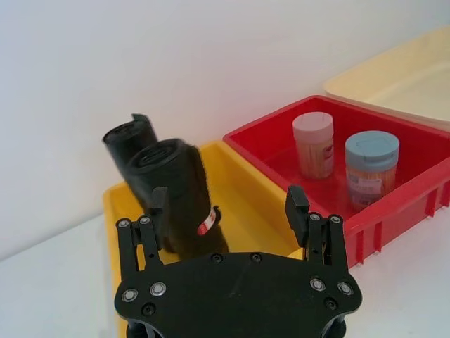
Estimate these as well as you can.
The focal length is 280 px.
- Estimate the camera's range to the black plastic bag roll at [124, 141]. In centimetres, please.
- From the lens, the black plastic bag roll at [124, 141] is about 24.7 cm away.
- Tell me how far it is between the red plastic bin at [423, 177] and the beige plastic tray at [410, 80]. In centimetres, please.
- The red plastic bin at [423, 177] and the beige plastic tray at [410, 80] sit about 40.2 cm from each other.
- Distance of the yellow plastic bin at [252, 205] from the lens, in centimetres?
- Judging by eye, the yellow plastic bin at [252, 205] is 36.6 cm from the camera.
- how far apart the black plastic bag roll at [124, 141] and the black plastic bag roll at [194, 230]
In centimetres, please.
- Measured point to point, the black plastic bag roll at [124, 141] and the black plastic bag roll at [194, 230] are 10.1 cm apart.
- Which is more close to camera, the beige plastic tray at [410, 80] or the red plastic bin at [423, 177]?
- From the camera's viewpoint, the closer of the beige plastic tray at [410, 80] and the red plastic bin at [423, 177] is the red plastic bin.
